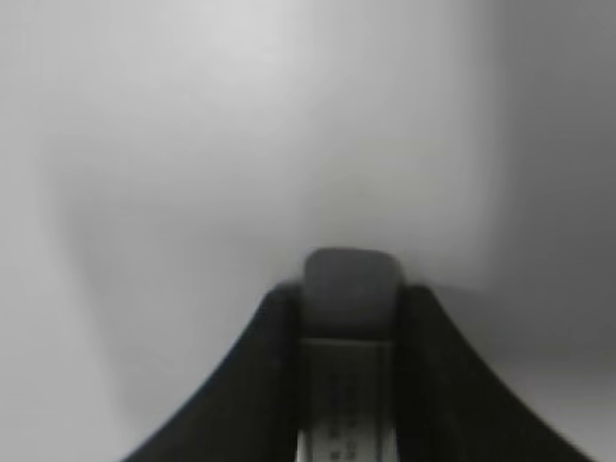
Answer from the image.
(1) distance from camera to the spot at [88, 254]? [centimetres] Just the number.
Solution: 12.0
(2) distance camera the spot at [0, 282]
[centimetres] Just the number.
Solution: 12.5
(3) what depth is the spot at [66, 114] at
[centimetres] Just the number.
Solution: 10.9
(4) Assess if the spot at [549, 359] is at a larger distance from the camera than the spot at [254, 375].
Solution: Yes
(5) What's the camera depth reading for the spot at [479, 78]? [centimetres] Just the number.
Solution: 9.9
